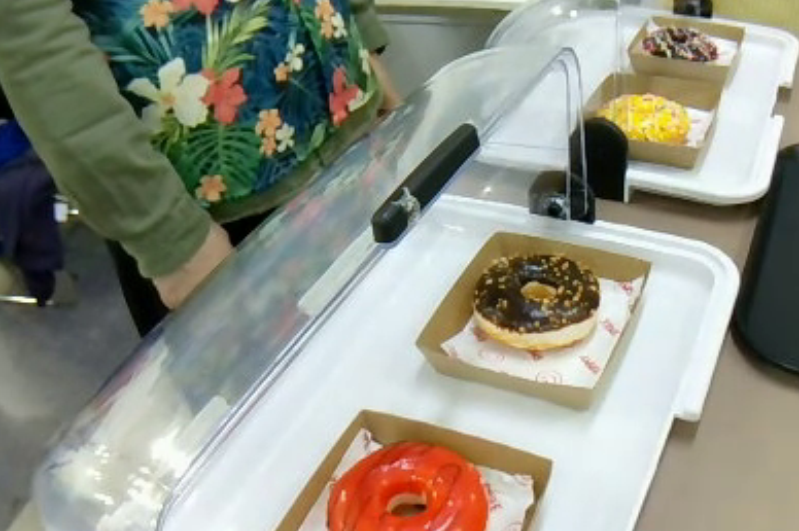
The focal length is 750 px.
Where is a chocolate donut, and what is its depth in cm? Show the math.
Pixel: (536, 299)
Edges: (474, 302), (598, 302)
Span in the image = 598 - 474 = 124 px
True span ~ 9.1 cm
Depth = focal length * true span / span in the image = 750 * 9.1 / 124 = 55.0 cm
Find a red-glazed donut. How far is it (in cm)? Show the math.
Pixel: (406, 509)
Edges: (328, 515), (487, 515)
Span in the image = 487 - 328 = 159 px
True span ~ 9.3 cm
Depth = focal length * true span / span in the image = 750 * 9.3 / 159 = 43.9 cm
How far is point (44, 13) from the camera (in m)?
0.511
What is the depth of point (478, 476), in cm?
43.1
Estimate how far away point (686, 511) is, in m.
0.440
